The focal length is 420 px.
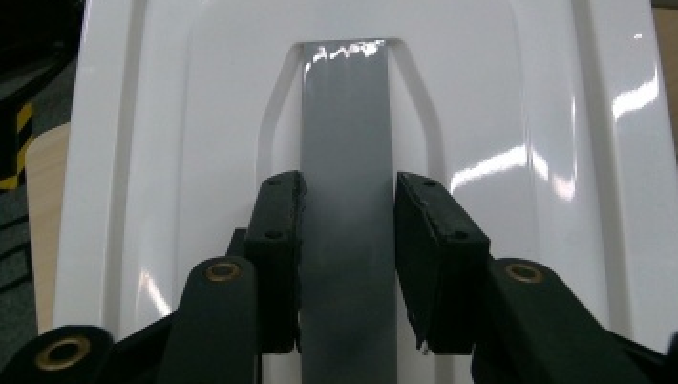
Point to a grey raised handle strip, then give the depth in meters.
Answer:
[348, 195], 0.123 meters

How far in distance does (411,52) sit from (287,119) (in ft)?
0.187

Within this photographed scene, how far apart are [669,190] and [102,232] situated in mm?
192

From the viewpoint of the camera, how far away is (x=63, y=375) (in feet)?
0.167

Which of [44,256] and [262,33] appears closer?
[262,33]

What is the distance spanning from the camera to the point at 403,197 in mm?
102

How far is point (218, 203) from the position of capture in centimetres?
16.2

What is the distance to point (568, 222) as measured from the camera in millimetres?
145

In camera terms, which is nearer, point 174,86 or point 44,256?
point 174,86

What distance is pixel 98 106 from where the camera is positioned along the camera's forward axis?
6.45 inches

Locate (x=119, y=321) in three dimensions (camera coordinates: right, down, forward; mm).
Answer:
(-80, 47, 145)

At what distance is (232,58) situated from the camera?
17.4 cm

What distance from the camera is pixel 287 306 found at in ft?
0.259

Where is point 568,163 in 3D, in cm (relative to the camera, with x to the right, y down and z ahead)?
(8.2, -1.0, 15.3)

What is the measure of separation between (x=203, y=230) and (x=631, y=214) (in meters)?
0.146

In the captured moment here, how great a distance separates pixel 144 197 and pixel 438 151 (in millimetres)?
117

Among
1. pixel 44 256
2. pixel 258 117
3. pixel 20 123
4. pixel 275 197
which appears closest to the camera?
pixel 275 197

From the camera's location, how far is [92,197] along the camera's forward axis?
0.155m
